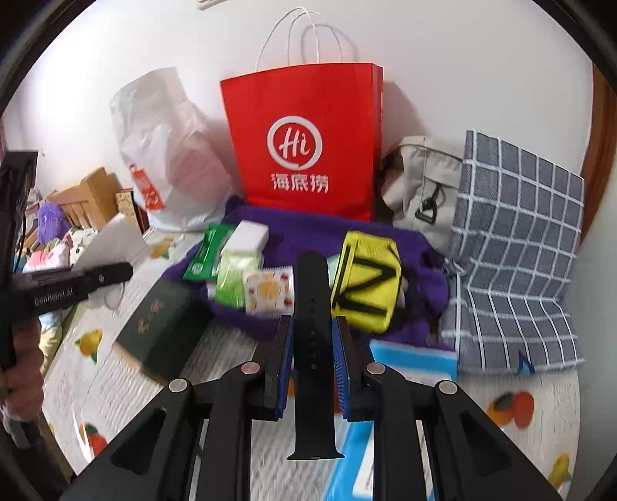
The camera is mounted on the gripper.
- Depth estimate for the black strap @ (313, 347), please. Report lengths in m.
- approx. 0.118 meters
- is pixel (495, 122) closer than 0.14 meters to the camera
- no
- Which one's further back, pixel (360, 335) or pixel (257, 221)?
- pixel (257, 221)
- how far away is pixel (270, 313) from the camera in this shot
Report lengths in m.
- approx. 0.278 meters
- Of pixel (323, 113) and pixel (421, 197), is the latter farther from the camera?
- yes
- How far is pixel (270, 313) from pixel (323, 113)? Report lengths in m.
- approx. 0.265 meters
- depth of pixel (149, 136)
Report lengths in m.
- approx. 0.269 meters
